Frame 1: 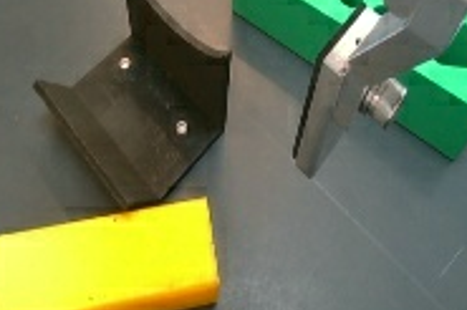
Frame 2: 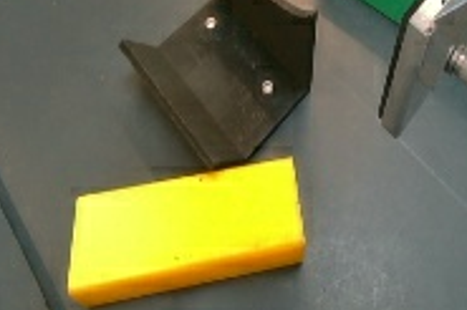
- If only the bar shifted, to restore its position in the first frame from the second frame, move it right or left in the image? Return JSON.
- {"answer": "left"}
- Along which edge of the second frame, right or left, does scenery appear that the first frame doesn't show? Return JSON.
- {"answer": "left"}
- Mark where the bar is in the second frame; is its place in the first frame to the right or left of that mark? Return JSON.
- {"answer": "left"}
